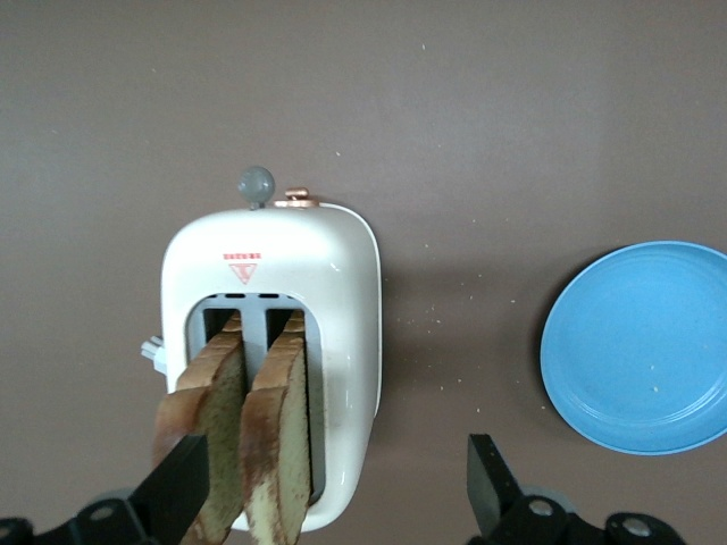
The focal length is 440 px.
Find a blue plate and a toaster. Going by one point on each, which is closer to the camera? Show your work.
Blue plate: pixel (634, 346), depth ≈ 40.4 cm
Toaster: pixel (264, 260), depth ≈ 26.7 cm
Depths: 26.7 < 40.4
Answer: toaster
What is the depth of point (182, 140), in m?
0.423
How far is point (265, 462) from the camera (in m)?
0.210
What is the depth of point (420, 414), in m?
0.444
